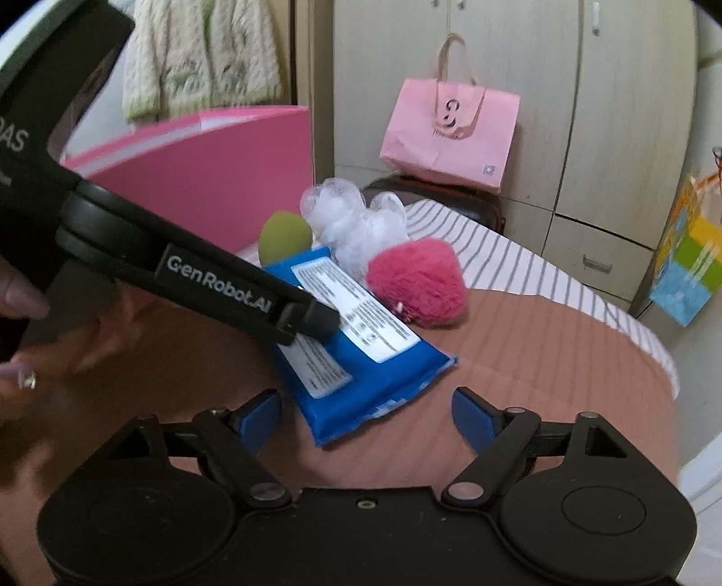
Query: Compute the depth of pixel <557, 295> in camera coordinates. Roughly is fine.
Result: ~24 centimetres.
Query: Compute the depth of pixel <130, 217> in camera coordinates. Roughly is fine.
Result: ~7 centimetres.
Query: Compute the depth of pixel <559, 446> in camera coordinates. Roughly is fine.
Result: ~8 centimetres.
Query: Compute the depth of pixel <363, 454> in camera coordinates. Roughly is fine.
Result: ~14 centimetres.
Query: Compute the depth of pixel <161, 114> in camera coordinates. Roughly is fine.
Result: ~76 centimetres.
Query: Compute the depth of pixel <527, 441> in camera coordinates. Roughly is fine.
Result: ~8 centimetres.
